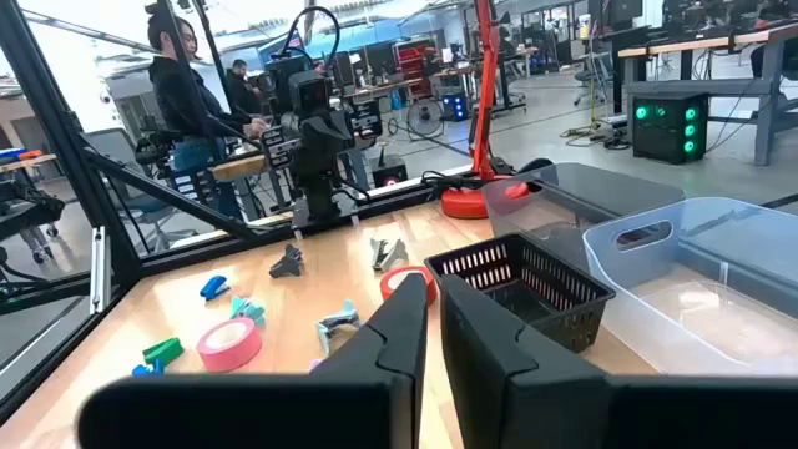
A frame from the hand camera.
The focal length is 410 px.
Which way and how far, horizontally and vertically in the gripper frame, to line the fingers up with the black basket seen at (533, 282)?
Right by 13.0 cm, down by 15.0 cm
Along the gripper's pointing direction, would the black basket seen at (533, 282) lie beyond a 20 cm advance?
Yes
